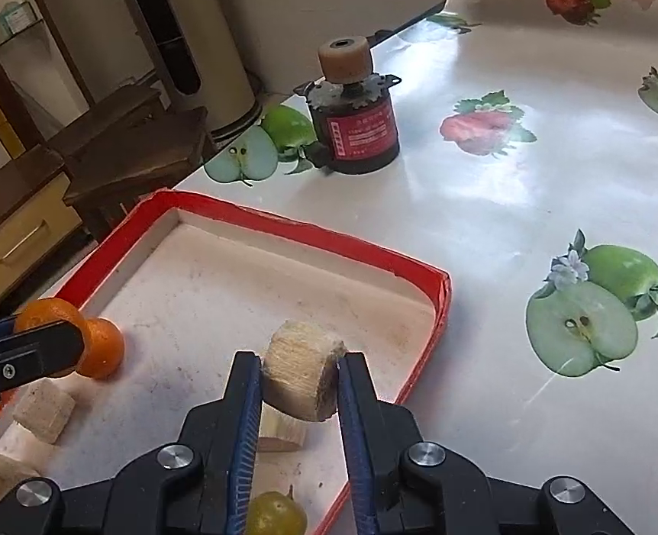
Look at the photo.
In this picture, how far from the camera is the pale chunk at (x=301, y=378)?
Looks like 12.0 cm.

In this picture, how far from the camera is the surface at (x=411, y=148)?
Looks like 33.6 cm.

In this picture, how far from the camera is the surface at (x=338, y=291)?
Looks like 25.1 cm.

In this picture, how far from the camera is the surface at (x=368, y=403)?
Looks like 10.0 cm.

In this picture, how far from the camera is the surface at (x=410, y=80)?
Looks like 40.5 cm.

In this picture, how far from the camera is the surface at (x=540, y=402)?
Looks like 19.0 cm.

